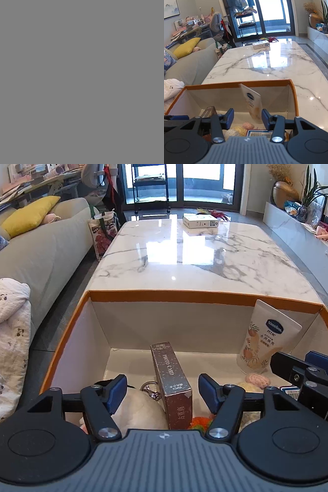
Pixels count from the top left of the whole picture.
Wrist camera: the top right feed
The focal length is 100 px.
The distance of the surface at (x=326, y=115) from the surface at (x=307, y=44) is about 191 centimeters.
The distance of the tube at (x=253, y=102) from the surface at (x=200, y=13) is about 278 centimeters.
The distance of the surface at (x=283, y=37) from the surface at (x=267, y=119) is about 256 centimeters.
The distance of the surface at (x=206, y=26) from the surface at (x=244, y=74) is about 155 centimeters.
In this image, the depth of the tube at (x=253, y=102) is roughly 20 centimeters.
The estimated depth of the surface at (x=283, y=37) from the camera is 219 centimeters.
